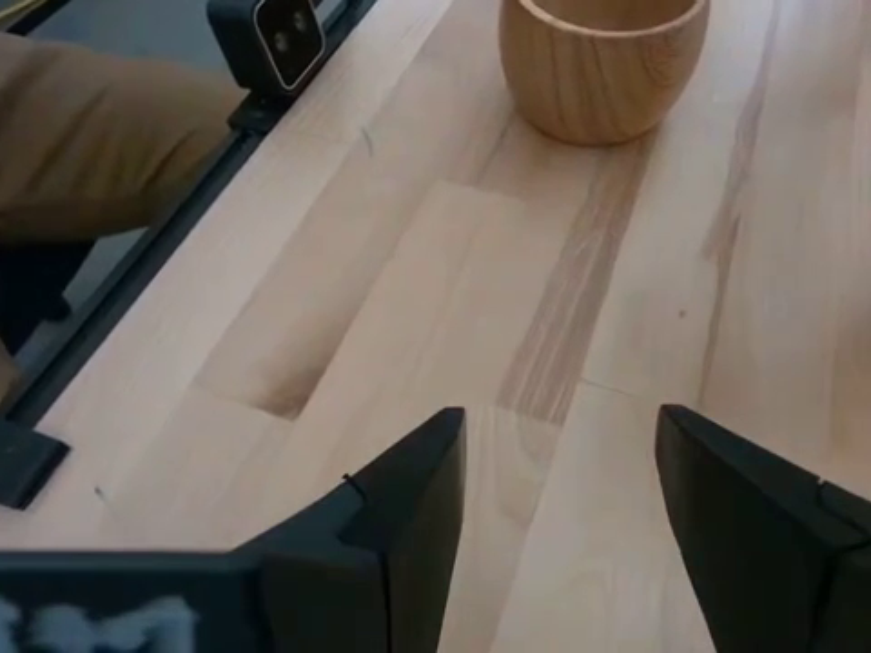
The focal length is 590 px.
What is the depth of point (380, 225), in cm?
26.5
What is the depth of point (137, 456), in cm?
21.1
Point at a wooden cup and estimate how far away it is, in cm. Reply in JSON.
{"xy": [605, 66], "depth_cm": 24.2}
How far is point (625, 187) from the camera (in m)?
0.277
